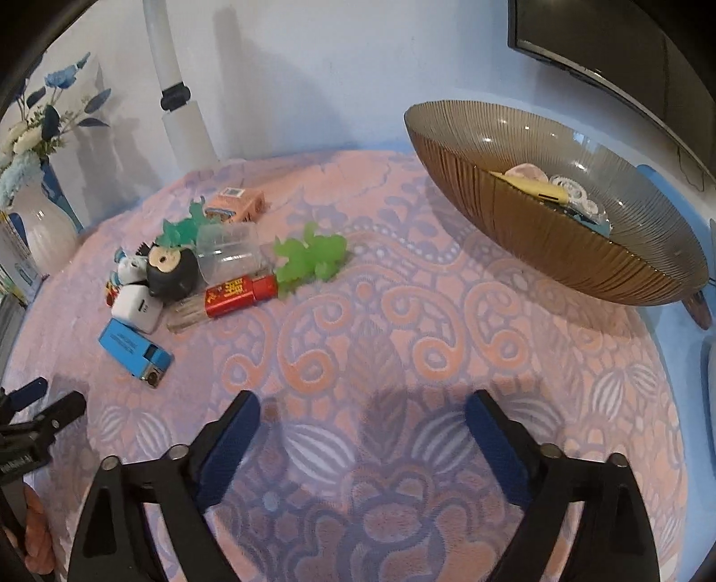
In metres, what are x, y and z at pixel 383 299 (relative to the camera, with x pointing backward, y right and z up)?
(-0.149, 0.012, 0.009)

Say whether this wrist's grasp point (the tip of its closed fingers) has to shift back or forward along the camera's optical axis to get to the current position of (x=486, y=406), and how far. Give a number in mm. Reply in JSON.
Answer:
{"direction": "back", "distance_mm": 39}

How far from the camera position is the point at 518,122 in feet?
0.656

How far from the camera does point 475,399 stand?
0.326ft

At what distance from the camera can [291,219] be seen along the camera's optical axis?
202 millimetres

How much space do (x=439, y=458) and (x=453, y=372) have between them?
0.040 meters

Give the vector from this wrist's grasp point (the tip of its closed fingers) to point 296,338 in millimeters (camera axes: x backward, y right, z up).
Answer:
(-10, -34, 25)

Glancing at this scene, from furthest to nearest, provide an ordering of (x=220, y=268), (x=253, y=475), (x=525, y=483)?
(x=220, y=268) > (x=253, y=475) > (x=525, y=483)

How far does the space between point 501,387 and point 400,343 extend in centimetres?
5.4

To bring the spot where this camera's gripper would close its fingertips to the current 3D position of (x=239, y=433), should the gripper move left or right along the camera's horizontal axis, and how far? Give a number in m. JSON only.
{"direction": "left", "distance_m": 0.045}

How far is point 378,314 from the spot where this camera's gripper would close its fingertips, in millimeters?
41

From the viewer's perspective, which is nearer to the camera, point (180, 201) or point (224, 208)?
point (224, 208)

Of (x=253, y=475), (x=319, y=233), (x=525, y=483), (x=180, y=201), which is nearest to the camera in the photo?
(x=525, y=483)

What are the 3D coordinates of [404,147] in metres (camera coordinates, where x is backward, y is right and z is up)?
(-0.319, 0.059, 0.228)

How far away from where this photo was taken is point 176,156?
0.226 metres

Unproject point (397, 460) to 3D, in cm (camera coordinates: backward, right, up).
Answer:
(-10.1, 1.5, -5.9)

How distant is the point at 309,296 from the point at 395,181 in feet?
0.461

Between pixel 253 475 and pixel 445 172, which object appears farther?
pixel 445 172

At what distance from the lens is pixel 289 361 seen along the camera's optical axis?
131 mm

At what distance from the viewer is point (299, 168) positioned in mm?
241

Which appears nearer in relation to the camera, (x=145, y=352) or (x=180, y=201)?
(x=145, y=352)

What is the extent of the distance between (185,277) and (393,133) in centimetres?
30.6

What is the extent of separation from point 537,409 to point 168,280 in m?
0.216

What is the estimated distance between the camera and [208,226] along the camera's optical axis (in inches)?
5.95

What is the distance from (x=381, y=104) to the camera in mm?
271

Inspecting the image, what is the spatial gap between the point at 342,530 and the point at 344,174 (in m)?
0.260

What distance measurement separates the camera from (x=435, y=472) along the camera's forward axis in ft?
0.315
